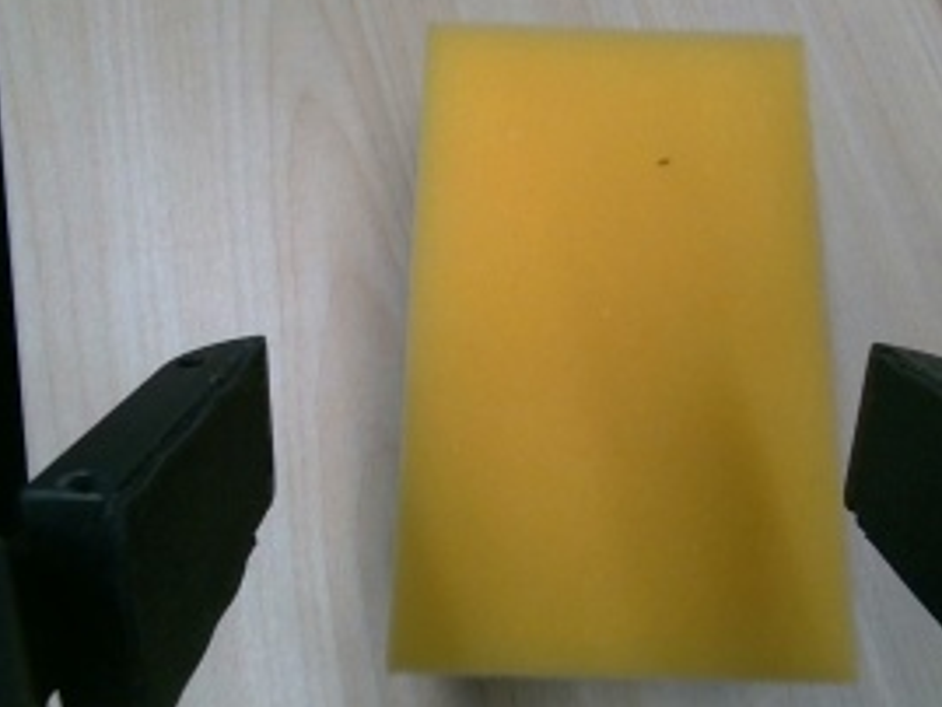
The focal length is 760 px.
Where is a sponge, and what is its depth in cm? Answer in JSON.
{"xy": [618, 551], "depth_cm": 11.4}
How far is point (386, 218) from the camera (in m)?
0.165
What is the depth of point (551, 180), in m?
0.130
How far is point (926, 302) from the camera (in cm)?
16.0
